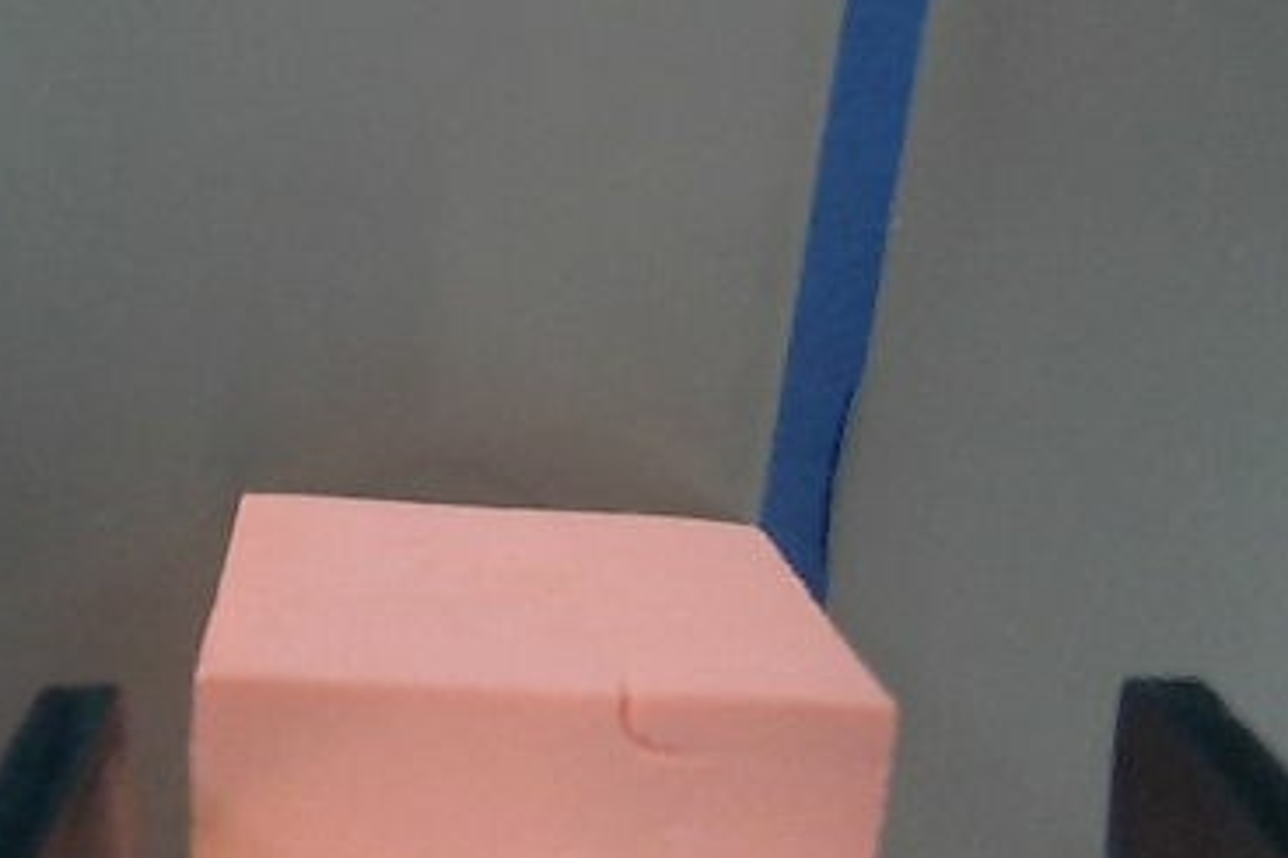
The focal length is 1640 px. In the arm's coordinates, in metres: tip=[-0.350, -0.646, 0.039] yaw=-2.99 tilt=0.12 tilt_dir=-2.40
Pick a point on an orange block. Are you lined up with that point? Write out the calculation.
Orange block: pixel (544, 772)
Spot straight below the gripper: (615, 728)
Gap right in the picture: about -0.009 m
Gap up in the picture: about 0.003 m
Picture right, in the arm's axes = (cos(yaw), sin(yaw)) = (cos(-2.99), sin(-2.99)) = (-0.989, -0.151)
Picture up, in the arm's axes = (-sin(yaw), cos(yaw)) = (0.151, -0.989)
Move = gap right * picture right + gap up * picture up = -0.009 * (-0.989, -0.151) + 0.003 * (0.151, -0.989) = (0.009, -0.002) m
Target = tip + move = (-0.350, -0.646) + (0.009, -0.002) = (-0.341, -0.648) m
Length of the move = sqrt(0.009^2 + (-0.002)^2) = 0.009 m
Lined up (within 0.02 m)? 0.009 < 0.02, so yes
